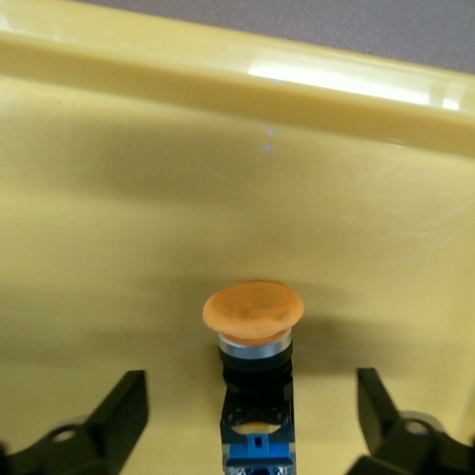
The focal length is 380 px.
How far do I need to slide sideways to line up with the yellow tray at pixel [152, 162]? Round it.

Left by 4 cm.

distance gripper fingertips→the orange-yellow cap at pixel [251, 312]? Round it.

4 cm.

in gripper frame, up/down to the yellow tray at pixel [152, 162]? Round it.

Up by 9 cm.

